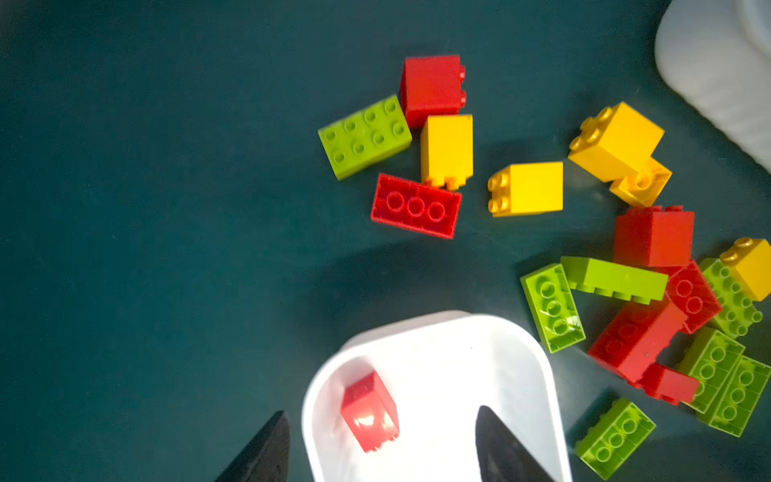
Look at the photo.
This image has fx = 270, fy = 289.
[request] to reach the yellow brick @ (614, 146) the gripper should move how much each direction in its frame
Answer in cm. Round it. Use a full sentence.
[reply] From the current fingertip position, the yellow brick @ (614, 146) is reached by moving 17 cm right, 7 cm up and 15 cm forward.
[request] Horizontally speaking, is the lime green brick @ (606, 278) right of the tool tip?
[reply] Yes
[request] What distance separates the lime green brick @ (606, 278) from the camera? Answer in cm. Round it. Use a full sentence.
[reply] The depth of the lime green brick @ (606, 278) is 21 cm.
